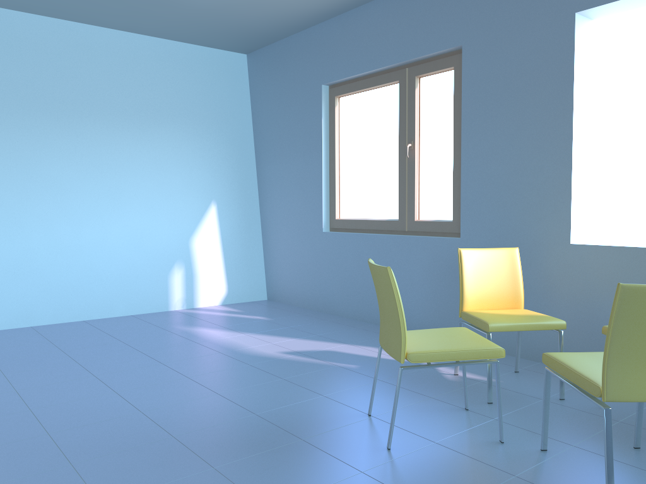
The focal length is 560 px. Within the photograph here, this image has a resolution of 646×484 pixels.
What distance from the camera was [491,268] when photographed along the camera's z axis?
3024mm

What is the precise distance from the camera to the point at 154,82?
201 inches

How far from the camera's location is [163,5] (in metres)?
4.34

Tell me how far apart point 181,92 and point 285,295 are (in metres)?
2.16

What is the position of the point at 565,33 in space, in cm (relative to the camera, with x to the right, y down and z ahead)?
(134, -116, 310)

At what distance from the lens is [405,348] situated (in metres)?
2.13

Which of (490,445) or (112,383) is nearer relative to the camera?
(490,445)

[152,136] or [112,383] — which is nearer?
[112,383]

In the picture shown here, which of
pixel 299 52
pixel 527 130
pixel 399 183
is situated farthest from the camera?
pixel 299 52

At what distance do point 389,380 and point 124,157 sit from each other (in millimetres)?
3175

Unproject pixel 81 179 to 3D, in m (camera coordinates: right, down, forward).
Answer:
(-2.00, -0.51, 4.64)

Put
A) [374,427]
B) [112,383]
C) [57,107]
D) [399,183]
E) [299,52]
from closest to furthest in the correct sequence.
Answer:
1. [374,427]
2. [112,383]
3. [399,183]
4. [57,107]
5. [299,52]

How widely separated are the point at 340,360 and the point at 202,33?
10.9 feet

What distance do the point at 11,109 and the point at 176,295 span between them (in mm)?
2012

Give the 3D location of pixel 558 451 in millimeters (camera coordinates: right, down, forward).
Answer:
(887, 790, 2106)

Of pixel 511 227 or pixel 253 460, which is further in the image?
pixel 511 227

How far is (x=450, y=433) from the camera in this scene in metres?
2.28

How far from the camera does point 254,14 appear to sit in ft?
14.9

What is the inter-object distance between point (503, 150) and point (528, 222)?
1.56 feet

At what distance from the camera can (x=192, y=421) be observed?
243 cm

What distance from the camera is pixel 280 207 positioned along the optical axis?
5.38m

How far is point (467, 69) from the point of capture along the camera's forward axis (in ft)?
11.9

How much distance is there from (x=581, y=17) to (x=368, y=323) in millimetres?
2565
